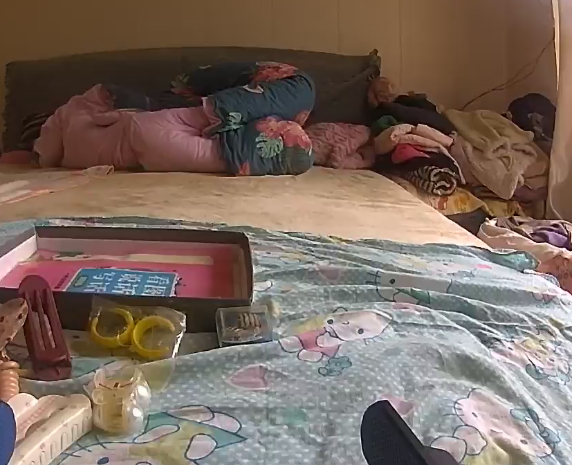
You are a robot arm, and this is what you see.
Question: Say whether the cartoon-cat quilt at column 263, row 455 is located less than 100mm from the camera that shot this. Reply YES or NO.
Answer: NO.

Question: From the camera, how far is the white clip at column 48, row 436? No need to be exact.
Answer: 194mm.

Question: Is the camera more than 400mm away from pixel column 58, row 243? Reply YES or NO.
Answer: YES.

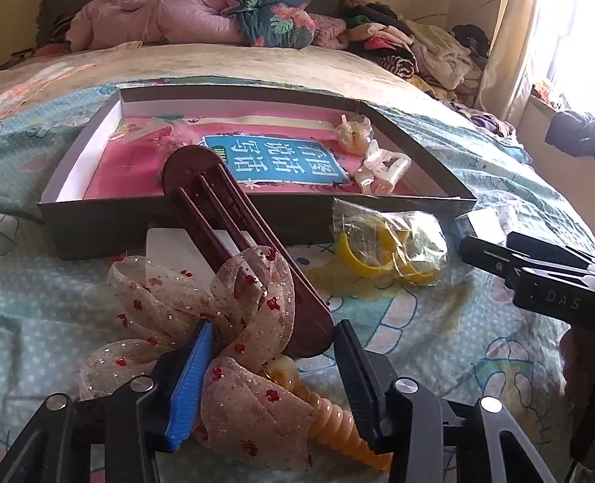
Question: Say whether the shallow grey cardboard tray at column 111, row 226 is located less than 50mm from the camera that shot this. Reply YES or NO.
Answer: NO.

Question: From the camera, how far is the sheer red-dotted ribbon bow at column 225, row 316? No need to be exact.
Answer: 110mm.

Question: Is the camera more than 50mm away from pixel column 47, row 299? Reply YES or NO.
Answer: YES.

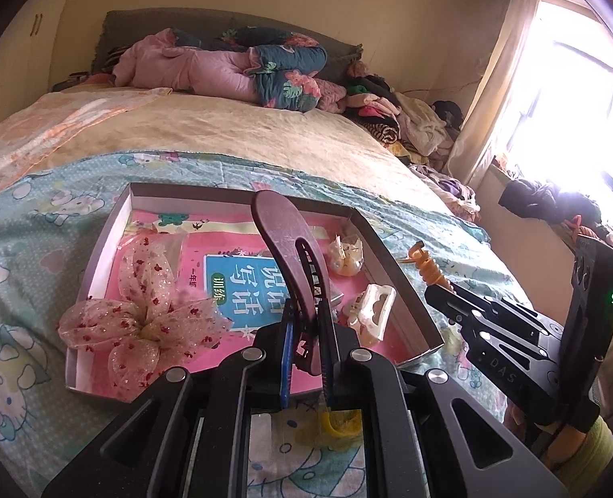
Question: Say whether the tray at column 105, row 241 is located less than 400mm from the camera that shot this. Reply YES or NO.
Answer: YES.

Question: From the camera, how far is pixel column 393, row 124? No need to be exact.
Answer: 1456mm.

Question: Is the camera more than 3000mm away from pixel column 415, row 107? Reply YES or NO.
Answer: NO.

